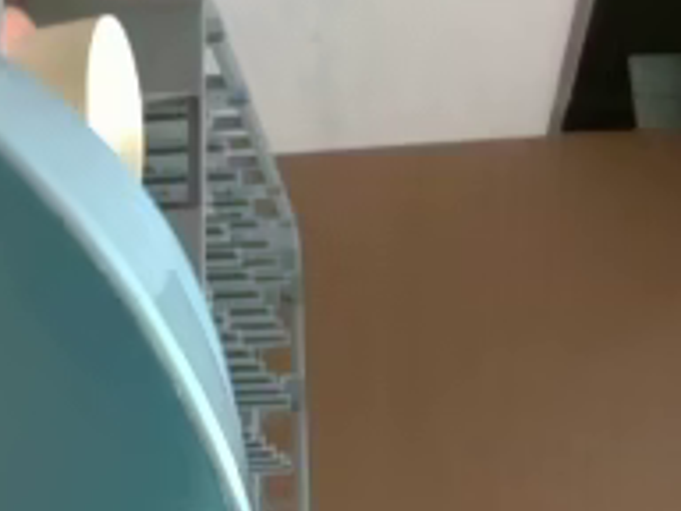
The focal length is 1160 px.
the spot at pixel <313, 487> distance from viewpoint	1.238 m
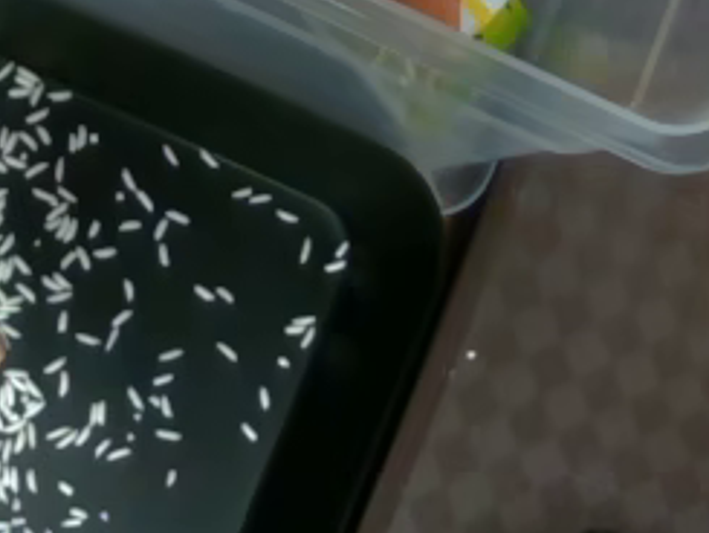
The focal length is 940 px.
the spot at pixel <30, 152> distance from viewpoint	0.240 m
